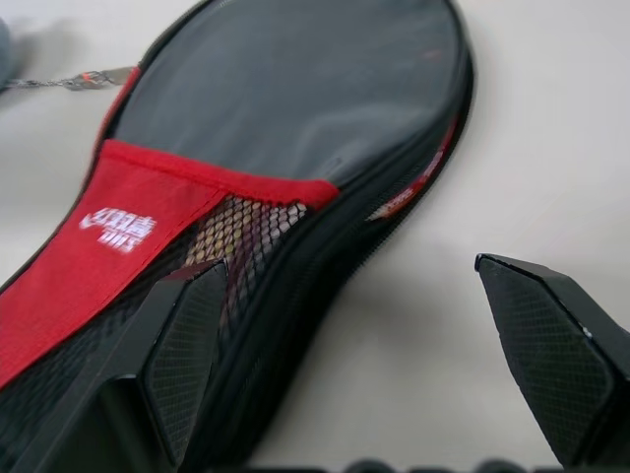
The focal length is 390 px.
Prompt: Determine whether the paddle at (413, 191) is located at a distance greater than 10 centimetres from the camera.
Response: yes

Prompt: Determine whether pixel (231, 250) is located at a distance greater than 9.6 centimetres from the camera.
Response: yes

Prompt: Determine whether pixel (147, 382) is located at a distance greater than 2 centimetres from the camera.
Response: yes

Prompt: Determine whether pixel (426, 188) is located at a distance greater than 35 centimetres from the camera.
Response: no

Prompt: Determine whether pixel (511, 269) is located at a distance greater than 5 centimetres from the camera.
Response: yes

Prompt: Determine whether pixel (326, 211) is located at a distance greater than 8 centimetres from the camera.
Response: yes

